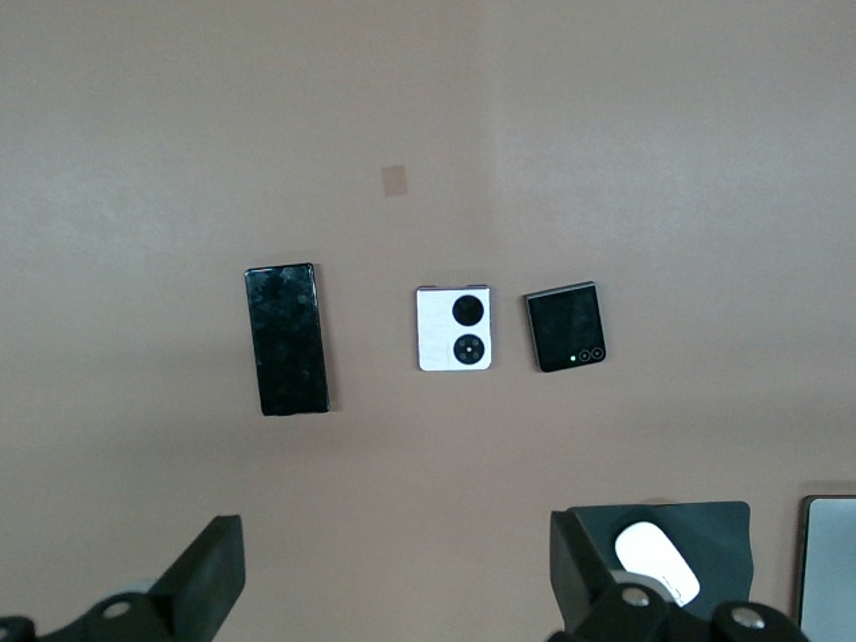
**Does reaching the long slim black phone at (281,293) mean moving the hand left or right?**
left

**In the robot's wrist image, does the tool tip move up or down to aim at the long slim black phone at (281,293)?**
up

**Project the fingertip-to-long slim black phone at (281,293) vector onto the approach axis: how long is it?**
373 millimeters

